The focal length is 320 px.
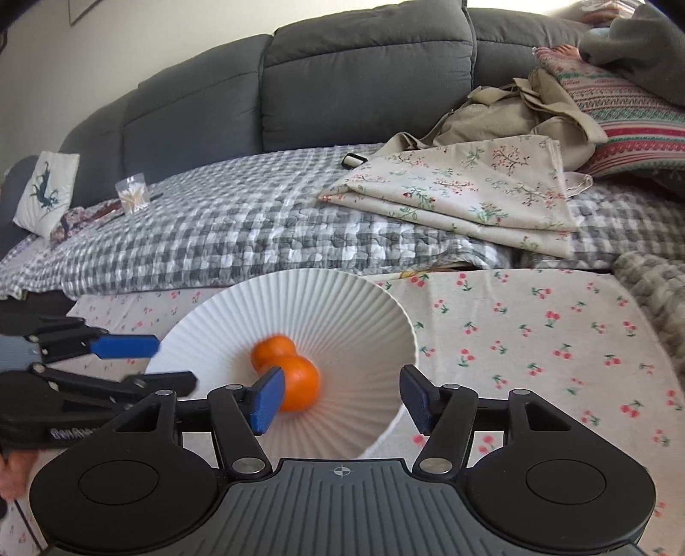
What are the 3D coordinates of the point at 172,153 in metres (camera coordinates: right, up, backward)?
(-0.540, 0.447, -0.826)

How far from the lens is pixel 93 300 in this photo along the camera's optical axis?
42.4cm

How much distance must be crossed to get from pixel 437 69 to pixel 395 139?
0.242 metres

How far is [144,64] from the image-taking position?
0.865 m

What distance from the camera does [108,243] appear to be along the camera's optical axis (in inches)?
17.54

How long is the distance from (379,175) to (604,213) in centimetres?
30.8

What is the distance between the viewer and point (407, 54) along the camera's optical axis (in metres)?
0.602

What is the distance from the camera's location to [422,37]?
58.1cm

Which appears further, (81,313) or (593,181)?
(81,313)

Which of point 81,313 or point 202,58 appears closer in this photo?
point 81,313

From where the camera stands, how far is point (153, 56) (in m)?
0.848

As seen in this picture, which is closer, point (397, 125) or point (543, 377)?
point (543, 377)

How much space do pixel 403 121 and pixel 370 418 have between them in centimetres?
68.5

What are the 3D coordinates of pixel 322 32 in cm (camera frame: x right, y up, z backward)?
(-5.9, 71.9, -65.0)

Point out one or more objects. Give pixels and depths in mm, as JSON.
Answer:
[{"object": "cherry-print cloth", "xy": [535, 342], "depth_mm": 224}, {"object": "checked quilt", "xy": [213, 240], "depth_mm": 385}, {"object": "plate", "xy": [322, 300], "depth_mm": 279}]

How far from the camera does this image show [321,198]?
376 millimetres

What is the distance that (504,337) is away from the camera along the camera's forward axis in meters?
0.239

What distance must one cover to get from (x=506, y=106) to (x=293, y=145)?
527 mm
